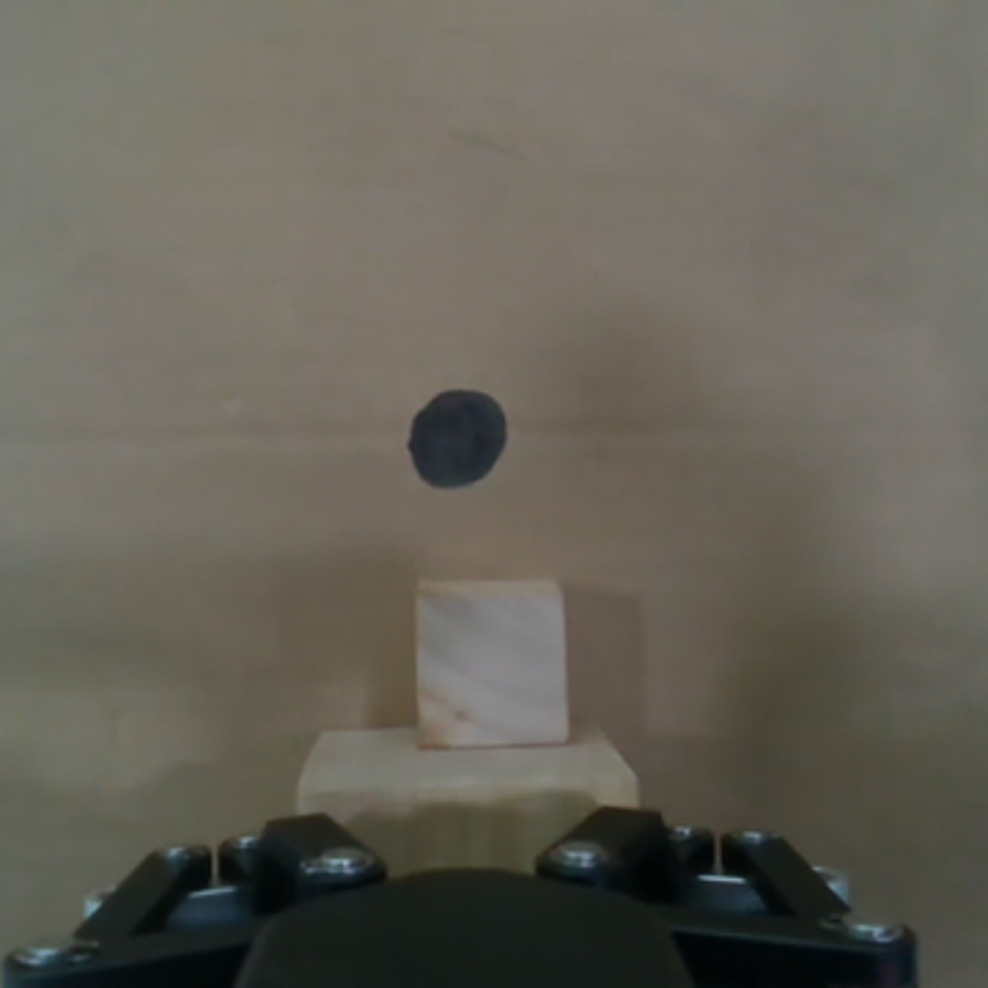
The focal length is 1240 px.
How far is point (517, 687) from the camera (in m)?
0.20
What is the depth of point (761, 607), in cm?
27.8
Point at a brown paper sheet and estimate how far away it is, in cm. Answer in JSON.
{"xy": [734, 223], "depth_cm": 28.0}
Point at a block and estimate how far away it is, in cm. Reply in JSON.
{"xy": [489, 660], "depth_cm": 20.1}
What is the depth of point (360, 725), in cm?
27.5
